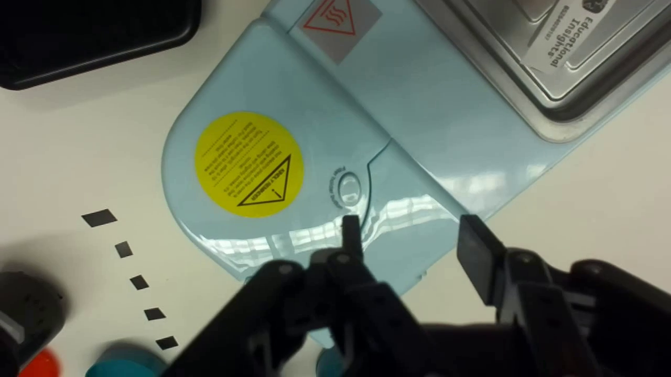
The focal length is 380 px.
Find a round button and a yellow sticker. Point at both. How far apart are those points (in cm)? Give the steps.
Round button: at (348, 186), depth ≈ 22.5 cm
Yellow sticker: at (248, 152), depth ≈ 22.2 cm
Offset across the image ≈ 6.1 cm
Depth offset = 22.5 - 22.2 = 0.3 cm
Straight-line distance = sqrt(offset across the image^2 + depth offset^2) = sqrt(6.1^2 + 0.3^2) = 6.1 cm
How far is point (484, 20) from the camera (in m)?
0.204
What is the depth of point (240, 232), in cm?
24.1
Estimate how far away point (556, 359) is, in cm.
7.5
